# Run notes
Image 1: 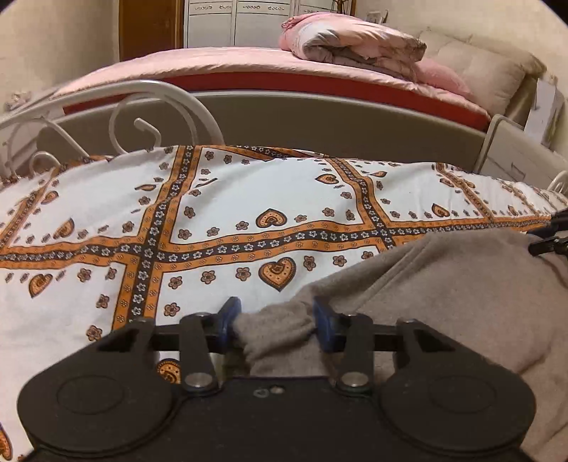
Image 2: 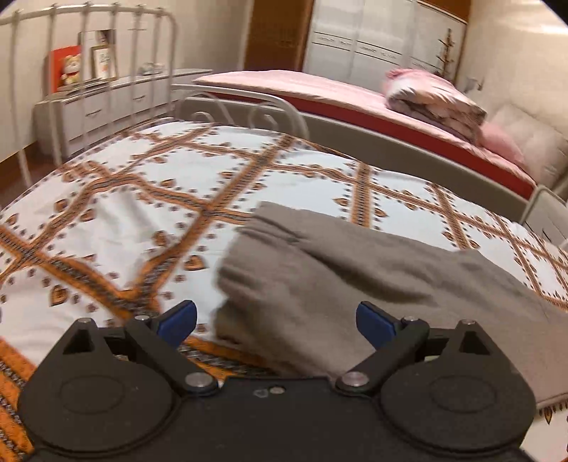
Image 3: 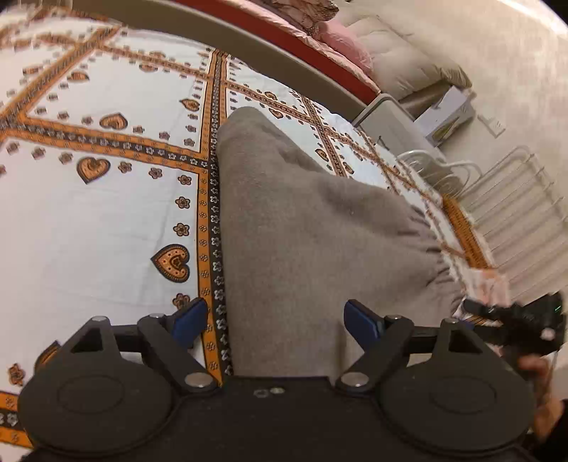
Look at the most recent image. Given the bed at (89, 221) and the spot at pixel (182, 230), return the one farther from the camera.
The spot at pixel (182, 230).
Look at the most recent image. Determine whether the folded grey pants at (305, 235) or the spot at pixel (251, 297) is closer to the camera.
The spot at pixel (251, 297).
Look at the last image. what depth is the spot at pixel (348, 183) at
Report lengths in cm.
Around 23.7 cm.
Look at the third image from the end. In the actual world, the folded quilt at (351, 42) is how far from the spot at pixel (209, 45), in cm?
Around 274.8 cm.
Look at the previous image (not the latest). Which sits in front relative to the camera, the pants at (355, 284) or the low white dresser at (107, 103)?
The pants.
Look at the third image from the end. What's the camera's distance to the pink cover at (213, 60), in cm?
Around 80.2 cm.
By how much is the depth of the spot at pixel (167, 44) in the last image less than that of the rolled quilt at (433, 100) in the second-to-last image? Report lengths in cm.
68.2 cm.
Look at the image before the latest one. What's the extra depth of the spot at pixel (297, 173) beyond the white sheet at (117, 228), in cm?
Around 17.9 cm.
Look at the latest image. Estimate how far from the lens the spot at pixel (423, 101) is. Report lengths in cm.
Around 112.5 cm.
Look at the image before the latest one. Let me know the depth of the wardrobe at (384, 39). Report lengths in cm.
Around 261.3 cm.
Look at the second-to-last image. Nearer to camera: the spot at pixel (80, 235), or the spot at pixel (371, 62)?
The spot at pixel (80, 235).
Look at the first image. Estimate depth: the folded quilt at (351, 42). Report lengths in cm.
Around 81.7 cm.
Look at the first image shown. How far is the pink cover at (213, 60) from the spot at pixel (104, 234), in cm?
Around 90.1 cm.
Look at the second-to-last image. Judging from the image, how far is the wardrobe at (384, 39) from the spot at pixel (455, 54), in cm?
Around 107.0 cm.
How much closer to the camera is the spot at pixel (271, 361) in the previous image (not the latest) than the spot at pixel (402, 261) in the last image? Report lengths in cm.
6.2 cm.
